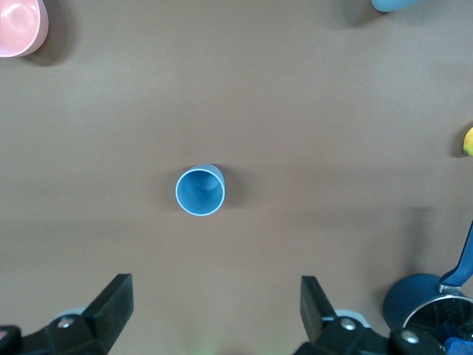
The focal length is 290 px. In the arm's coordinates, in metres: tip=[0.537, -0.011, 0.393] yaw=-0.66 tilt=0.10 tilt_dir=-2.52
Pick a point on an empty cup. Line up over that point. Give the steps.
Empty cup: at (199, 190)
Where the gripper would land: (236, 167)
Gap right in the picture ≈ -0.072 m
Gap up in the picture ≈ -0.042 m
Picture right, in the arm's axes = (cos(yaw), sin(yaw)) = (cos(-0.66), sin(-0.66)) = (0.790, -0.613)
Picture up, in the arm's axes = (-sin(yaw), cos(yaw)) = (0.613, 0.790)
Move = gap right · picture right + gap up · picture up = -0.072 · (0.790, -0.613) + (-0.042) · (0.613, 0.790) = (-0.083, 0.011) m
Target = tip + move = (0.537, -0.011) + (-0.083, 0.011) = (0.454, 0.000) m
Length of the move = √((-0.083)² + 0.011²) = 0.084 m
Lined up already (within 0.02 m)? 0.084 ≥ 0.02, so no
